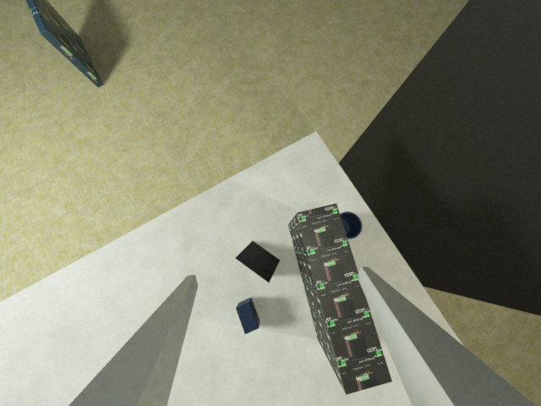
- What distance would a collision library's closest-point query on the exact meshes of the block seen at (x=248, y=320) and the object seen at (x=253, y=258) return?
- Around 0.060 m.
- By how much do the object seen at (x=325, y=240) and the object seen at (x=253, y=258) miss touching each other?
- Around 0.039 m.
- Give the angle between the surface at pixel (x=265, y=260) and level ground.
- Around 65 deg.
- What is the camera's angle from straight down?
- Around 12 deg.
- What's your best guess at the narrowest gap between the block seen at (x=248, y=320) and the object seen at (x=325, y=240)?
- Around 0.113 m.
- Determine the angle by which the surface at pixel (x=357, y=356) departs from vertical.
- Around 90 deg.
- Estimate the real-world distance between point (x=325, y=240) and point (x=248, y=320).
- Around 0.241 m.
